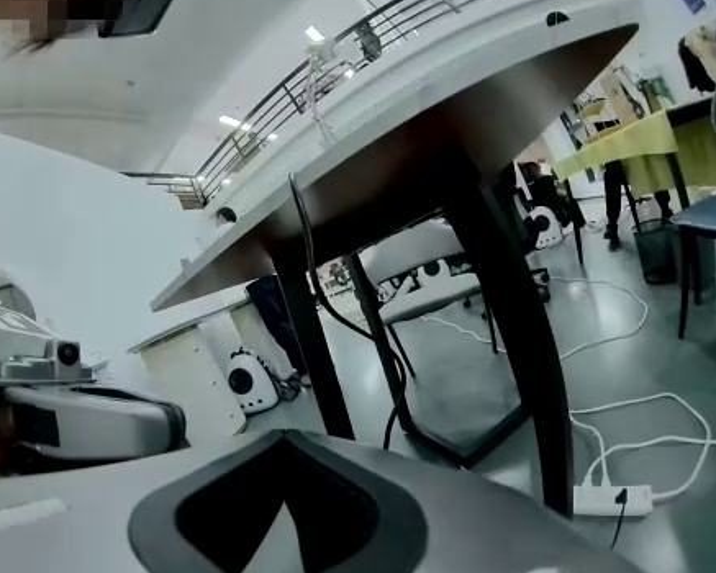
1. Report the depth value at the spot at pixel (148, 118). Give it in cm. Number only.
354
2. How far does the spot at pixel (194, 251) lie from the point of view of this shot? Give it in cm. Number only.
197
3. depth from camera for the spot at pixel (413, 115)
Give it in cm. Number only.
16
4. Out of the spot at pixel (104, 144) and the spot at pixel (207, 141), which one is the farther away?
spot at pixel (207, 141)
